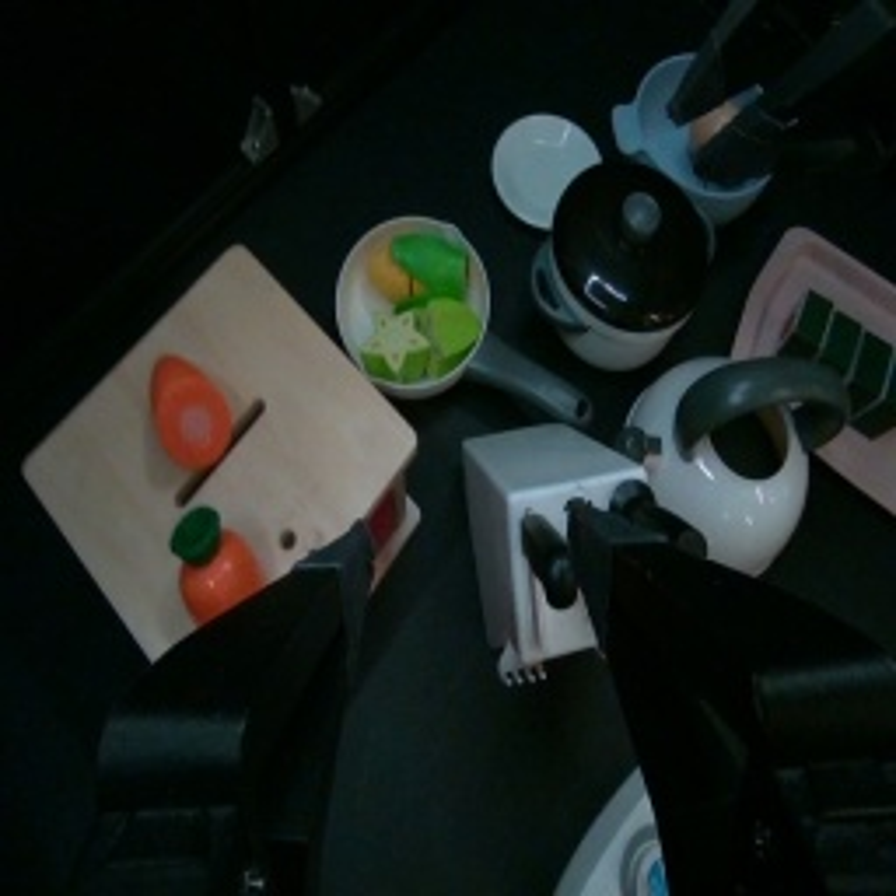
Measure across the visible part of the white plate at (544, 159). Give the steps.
Physical size ≈ 8.6 cm
Edge pixels: (506, 206), (569, 122)
Size in the image = √((569 − 506)² + (206 − 122)²) = 105 px
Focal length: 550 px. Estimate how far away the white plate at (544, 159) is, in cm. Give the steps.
Distance from the camera = focal length × physical size / size in the image = 550 × 8.6 / 105 = 45.0 cm
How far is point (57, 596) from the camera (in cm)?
35.0
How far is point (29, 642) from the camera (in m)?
0.342
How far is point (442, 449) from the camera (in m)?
0.380
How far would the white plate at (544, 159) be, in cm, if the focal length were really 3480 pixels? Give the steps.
Distance from the camera = focal length × physical size / size in the image = 3480 × 8.6 / 105 = 285.0 cm
